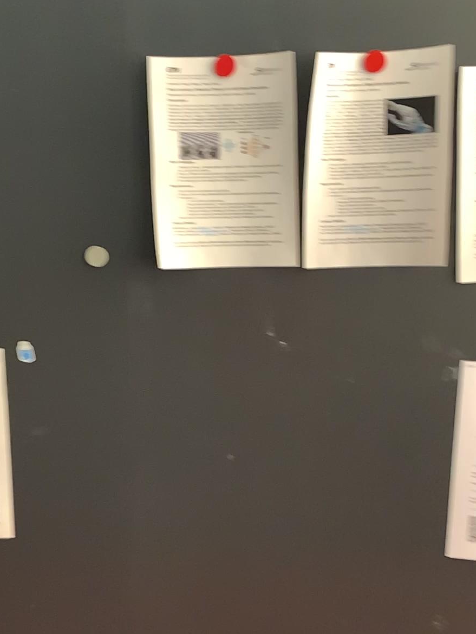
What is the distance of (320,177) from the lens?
122 centimetres

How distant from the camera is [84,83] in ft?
4.05

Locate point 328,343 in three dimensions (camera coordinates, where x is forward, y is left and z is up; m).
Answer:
(1.28, -0.13, -0.04)

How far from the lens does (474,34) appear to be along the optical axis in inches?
47.7

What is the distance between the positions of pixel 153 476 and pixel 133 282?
298 mm

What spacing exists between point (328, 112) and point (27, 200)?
45 cm

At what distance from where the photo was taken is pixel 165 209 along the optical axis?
1252mm

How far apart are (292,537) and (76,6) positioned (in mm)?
841

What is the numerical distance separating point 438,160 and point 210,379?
452 mm

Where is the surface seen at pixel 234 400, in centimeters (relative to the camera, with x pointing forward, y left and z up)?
(129, 0, -12)

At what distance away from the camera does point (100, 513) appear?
1.33 metres

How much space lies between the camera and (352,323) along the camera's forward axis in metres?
1.27

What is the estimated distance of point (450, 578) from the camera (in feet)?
4.32

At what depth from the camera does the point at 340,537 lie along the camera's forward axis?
1.32 metres

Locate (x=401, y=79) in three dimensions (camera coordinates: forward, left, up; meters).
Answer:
(1.20, -0.23, 0.33)

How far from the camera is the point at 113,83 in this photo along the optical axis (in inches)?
48.5
